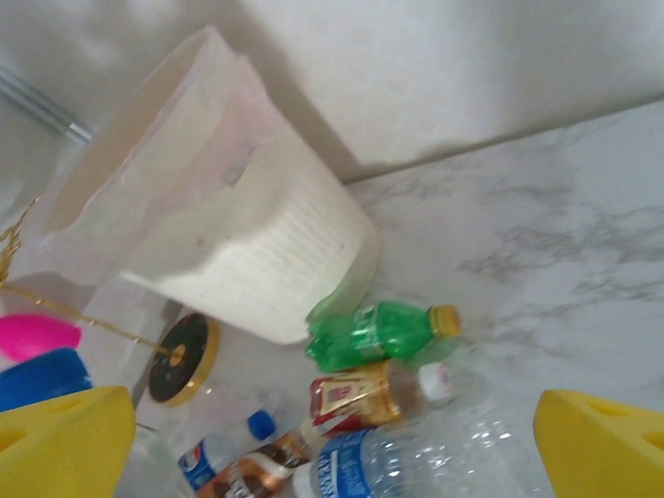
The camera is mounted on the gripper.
Input: Is it the case that the spot at pixel [190, 85] lies farther from the camera than the green bottle at [379, 332]?
[A] No
[B] Yes
Output: [A]
Input: Where along the depth axis is the cream bin at [239, 259], counting from the camera?
[A] 80.1 cm
[B] 38.0 cm
Output: [B]
Input: For the spot at pixel [171, 394] and the spot at pixel [198, 252], whose distance to the camera is larger?
[A] the spot at pixel [171, 394]
[B] the spot at pixel [198, 252]
Output: [A]
Input: Depth reading at the spot at pixel [79, 79]?
[A] 36.6 cm
[B] 21.7 cm
[C] 12.9 cm
[D] 61.6 cm
Output: [D]
